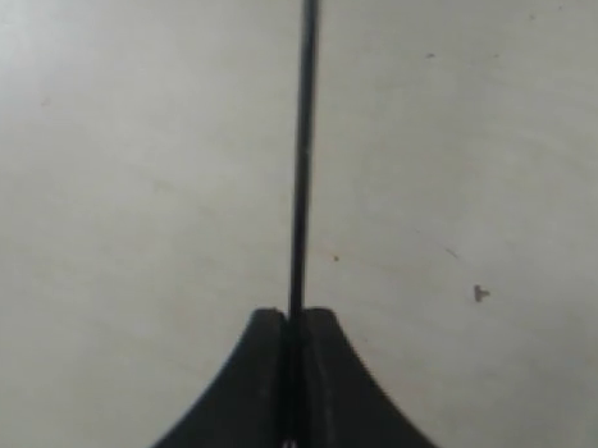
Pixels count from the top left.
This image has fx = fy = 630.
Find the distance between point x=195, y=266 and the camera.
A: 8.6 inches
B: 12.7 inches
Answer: A
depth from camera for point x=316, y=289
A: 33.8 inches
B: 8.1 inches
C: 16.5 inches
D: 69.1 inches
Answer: B
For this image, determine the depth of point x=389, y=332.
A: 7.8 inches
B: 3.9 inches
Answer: A
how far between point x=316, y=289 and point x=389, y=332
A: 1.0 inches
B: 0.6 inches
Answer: A
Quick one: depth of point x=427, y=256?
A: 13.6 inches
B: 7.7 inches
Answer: B
